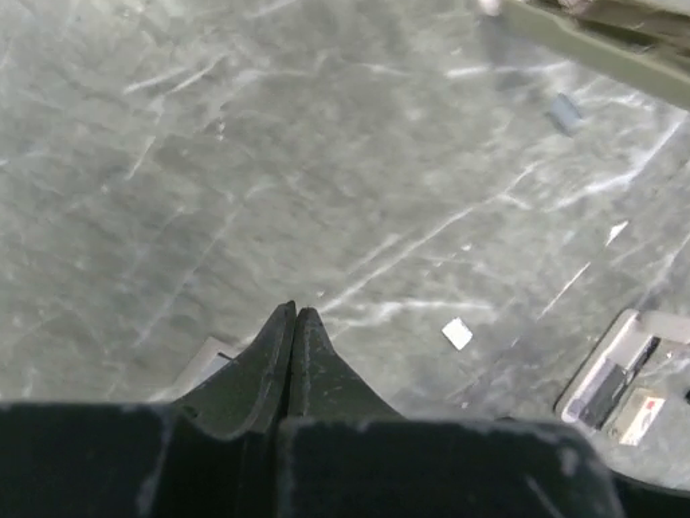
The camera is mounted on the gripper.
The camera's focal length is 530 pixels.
In this photo, of pixel (517, 152) and pixel (296, 39), the more distant one is pixel (517, 152).
distance from pixel (231, 440) to pixel (296, 39) is roughly 20.3cm
In terms of distance to the camera, between pixel (235, 102) and pixel (568, 269) the larger belongs to pixel (568, 269).
